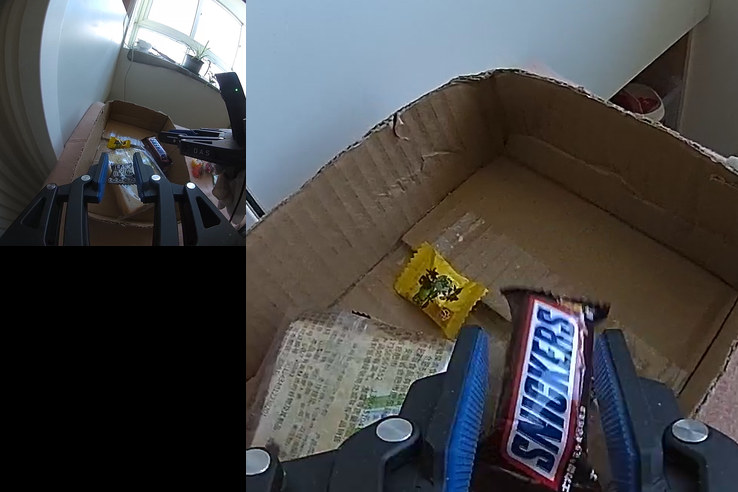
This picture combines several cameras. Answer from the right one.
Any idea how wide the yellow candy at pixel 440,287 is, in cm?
2.4

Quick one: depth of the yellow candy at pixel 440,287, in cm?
20.5

